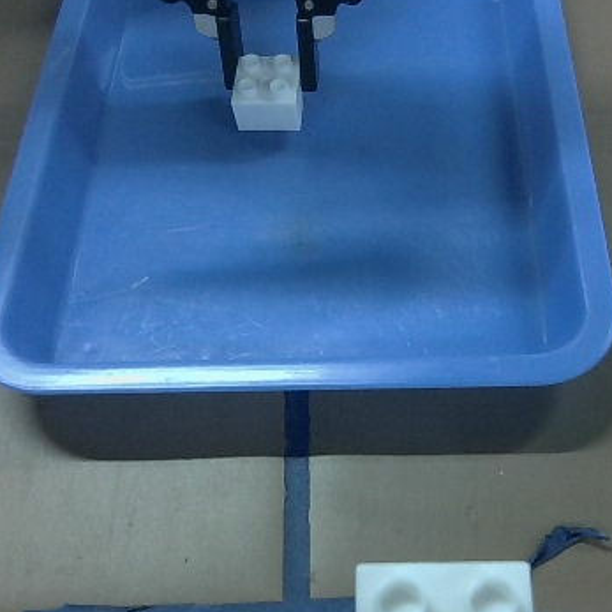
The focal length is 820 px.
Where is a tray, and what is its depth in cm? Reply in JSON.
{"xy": [408, 242], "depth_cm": 38.9}
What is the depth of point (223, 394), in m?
0.349
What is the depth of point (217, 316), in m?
0.370
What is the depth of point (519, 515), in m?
0.320
